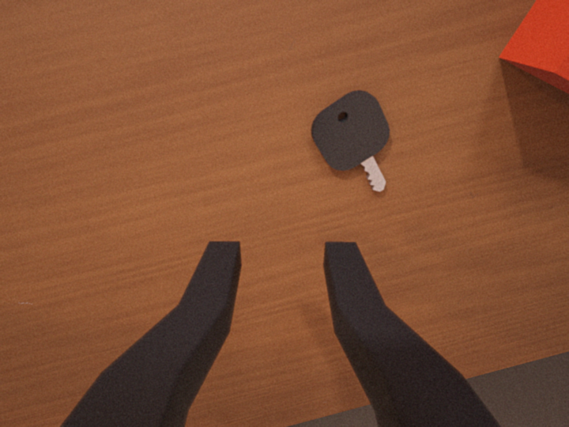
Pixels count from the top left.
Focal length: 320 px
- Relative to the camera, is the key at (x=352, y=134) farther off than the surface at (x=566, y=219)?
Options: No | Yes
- No
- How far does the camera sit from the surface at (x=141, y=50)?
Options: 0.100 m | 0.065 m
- 0.100 m
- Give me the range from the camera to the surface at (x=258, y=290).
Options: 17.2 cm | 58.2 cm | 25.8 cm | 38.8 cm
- 17.2 cm
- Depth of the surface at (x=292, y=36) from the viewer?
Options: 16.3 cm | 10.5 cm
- 10.5 cm
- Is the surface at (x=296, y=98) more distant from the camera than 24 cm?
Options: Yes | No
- No
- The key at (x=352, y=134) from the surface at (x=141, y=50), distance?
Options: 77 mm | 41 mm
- 77 mm
